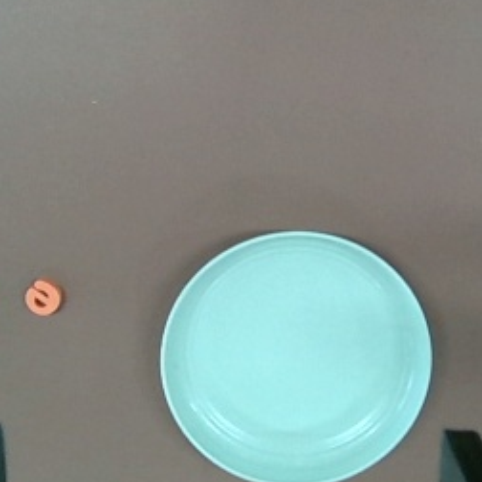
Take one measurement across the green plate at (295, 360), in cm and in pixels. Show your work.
Physical size ~ 20.1 cm
Edges: (159, 360), (433, 360)
Apparent size = 433 - 159 = 274 px
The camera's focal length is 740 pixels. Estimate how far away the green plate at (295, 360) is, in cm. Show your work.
Depth = focal length * physical size / apparent size = 740 * 20.1 / 274 = 54.3 cm
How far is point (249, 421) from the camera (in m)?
0.570
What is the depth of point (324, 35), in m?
0.531
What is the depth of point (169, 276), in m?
0.558
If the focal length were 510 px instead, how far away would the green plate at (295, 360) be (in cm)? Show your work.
Depth = focal length * physical size / apparent size = 510 * 20.1 / 274 = 37.4 cm
